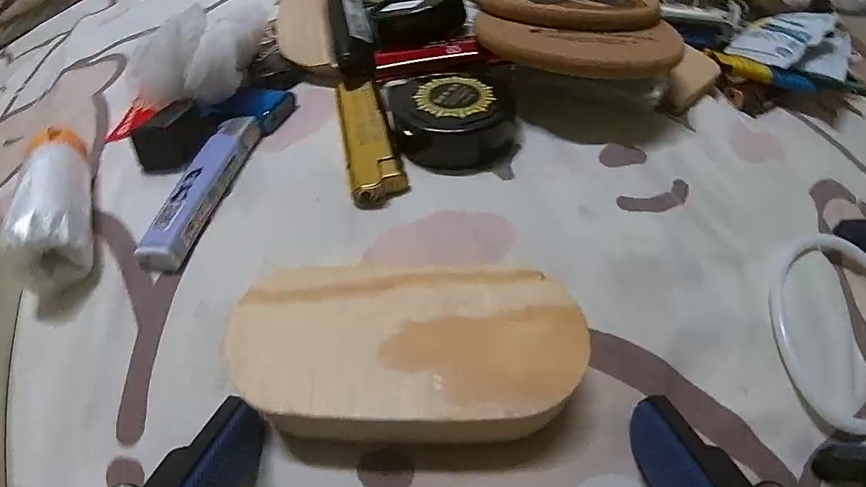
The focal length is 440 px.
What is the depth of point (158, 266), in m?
0.136
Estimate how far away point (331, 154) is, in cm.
16.7
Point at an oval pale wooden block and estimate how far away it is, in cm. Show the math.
Position in the image: (360, 351)
Opposite edges: (405, 441), (406, 269)
Span in pixels = √((406 - 405)² + (441 - 269)²) = 172 px
Physical span ≈ 4.0 cm
Depth = focal length × physical span / span in pixels = 440 × 4.0 / 172 = 10.2 cm
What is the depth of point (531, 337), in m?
0.094
